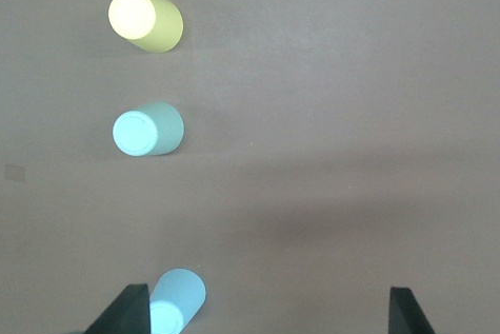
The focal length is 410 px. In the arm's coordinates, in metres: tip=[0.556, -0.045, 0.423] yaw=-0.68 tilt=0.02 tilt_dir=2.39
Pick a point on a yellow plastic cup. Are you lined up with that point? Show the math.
Yellow plastic cup: at (144, 19)
Spot straight below the gripper: (297, 155)
Error right in the picture ≈ -0.177 m
Error up in the picture ≈ 0.179 m
Picture right, in the arm's axes = (cos(yaw), sin(yaw)) = (cos(-0.68), sin(-0.68)) = (0.778, -0.629)
Picture up, in the arm's axes = (-sin(yaw), cos(yaw)) = (0.629, 0.778)
Move = error right × picture right + error up × picture up = -0.177 × (0.778, -0.629) + 0.179 × (0.629, 0.778) = (-0.025, 0.251) m
Target = tip + move = (0.556, -0.045) + (-0.025, 0.251) = (0.531, 0.206) m
Length of the move = √((-0.025)² + 0.251²) = 0.252 m
Lined up (within 0.02 m)? 0.252 ≥ 0.02, so no
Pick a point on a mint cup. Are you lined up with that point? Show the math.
Mint cup: at (148, 130)
Spot straight below the gripper: (297, 155)
Error right in the picture ≈ -0.180 m
Error up in the picture ≈ 0.046 m
Picture right, in the arm's axes = (cos(yaw), sin(yaw)) = (cos(-0.68), sin(-0.68)) = (0.778, -0.629)
Picture up, in the arm's axes = (-sin(yaw), cos(yaw)) = (0.629, 0.778)
Move = error right × picture right + error up × picture up = -0.180 × (0.778, -0.629) + 0.046 × (0.629, 0.778) = (-0.111, 0.149) m
Target = tip + move = (0.556, -0.045) + (-0.111, 0.149) = (0.445, 0.104) m
Length of the move = √((-0.111)² + 0.149²) = 0.186 m
Lined up (within 0.02 m)? 0.186 ≥ 0.02, so no
